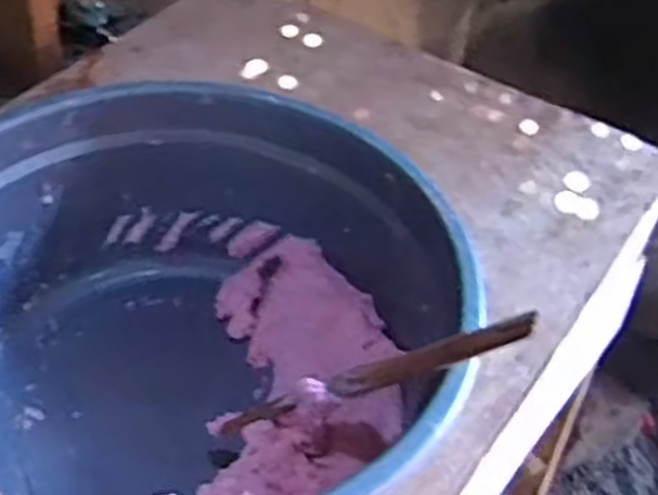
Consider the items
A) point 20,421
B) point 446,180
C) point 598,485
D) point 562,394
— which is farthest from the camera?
point 598,485

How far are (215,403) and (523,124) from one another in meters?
0.51

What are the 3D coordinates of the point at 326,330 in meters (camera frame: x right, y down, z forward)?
(-0.002, 0.064, 0.674)

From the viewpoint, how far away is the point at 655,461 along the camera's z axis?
1.79 meters

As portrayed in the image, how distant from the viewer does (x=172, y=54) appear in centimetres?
105.2

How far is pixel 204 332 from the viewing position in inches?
29.73

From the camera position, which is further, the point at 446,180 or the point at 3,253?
the point at 446,180

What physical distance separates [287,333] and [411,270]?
115 millimetres

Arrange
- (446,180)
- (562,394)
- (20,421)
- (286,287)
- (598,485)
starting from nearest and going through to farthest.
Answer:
(20,421) < (286,287) < (446,180) < (562,394) < (598,485)

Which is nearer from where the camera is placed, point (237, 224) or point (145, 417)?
point (145, 417)

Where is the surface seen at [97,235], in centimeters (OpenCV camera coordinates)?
(-20.5, -1.1, 75.8)

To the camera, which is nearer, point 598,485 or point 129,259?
point 129,259

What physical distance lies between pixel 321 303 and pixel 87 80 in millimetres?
495

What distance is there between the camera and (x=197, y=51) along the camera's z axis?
105.2cm

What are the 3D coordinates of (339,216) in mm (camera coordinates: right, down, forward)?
(8, -25, 728)

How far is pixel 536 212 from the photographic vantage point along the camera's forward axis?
0.91 meters

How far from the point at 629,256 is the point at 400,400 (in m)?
0.58

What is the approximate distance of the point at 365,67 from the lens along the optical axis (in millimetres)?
1067

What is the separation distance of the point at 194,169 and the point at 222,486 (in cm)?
30.2

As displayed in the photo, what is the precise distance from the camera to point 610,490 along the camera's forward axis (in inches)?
69.93

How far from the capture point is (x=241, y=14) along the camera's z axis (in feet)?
3.63

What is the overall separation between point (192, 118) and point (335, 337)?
220mm

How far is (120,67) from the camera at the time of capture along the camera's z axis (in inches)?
40.72
